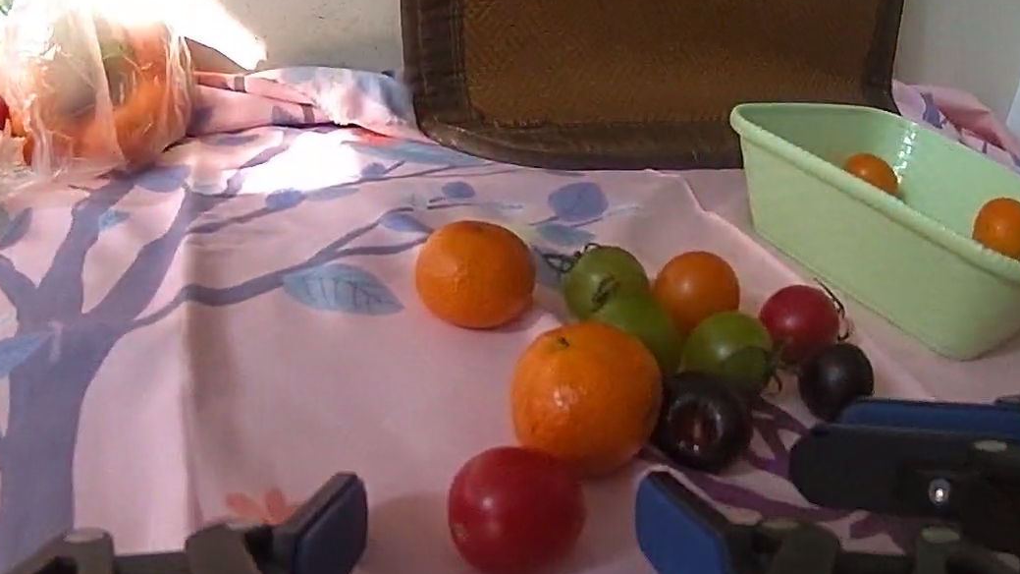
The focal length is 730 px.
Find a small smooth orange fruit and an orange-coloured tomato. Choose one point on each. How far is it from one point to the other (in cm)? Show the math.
Small smooth orange fruit: at (475, 274), depth ≈ 22.2 cm
Orange-coloured tomato: at (1004, 225), depth ≈ 30.4 cm
Offset in the image plane ≈ 26.0 cm
Depth offset = 30.4 − 22.2 = 8.2 cm
Straight-line distance = √(offset in the image plane² + depth offset²) = √(26.0² + 8.2²) = 27.3 cm
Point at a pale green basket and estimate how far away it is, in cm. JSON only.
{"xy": [906, 257], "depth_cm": 25.0}
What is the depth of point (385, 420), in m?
0.19
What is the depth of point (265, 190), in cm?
30.3
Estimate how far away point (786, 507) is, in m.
0.18
